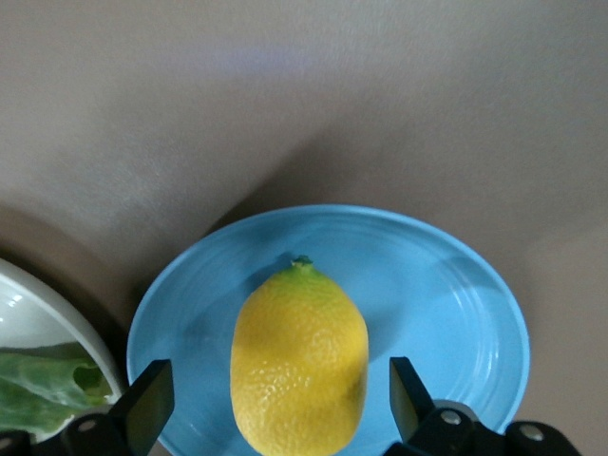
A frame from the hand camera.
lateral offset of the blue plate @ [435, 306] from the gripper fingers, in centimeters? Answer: 7.7 cm right
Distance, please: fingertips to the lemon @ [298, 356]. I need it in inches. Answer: Approximately 1.1 in
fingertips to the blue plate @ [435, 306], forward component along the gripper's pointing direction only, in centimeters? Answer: Approximately 2.6 cm
